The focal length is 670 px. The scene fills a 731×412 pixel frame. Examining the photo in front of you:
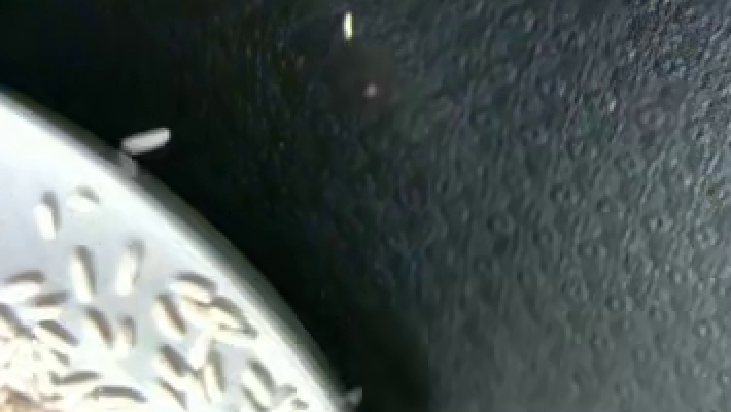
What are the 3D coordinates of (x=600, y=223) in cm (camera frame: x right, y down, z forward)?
(3.5, 0.3, 9.6)

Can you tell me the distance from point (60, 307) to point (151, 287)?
0.01m

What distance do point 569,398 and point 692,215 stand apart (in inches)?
1.40

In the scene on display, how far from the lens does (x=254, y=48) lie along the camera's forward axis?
9.7cm

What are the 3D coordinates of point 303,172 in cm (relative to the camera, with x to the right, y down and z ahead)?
(-0.9, -0.5, 10.1)

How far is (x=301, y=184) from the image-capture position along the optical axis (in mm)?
102

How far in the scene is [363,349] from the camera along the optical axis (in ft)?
0.35

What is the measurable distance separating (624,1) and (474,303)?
0.05 metres

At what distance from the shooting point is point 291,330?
9.9cm

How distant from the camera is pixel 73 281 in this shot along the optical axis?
9.9cm

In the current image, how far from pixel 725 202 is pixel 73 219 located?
0.09 metres

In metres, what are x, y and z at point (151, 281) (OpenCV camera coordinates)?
(-0.030, 0.011, 0.097)

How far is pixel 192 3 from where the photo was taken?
9.6 cm

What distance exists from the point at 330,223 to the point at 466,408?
0.04 meters

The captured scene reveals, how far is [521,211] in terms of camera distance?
97mm

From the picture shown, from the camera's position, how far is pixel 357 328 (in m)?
0.11

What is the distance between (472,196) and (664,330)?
37mm

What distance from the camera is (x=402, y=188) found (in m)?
0.10
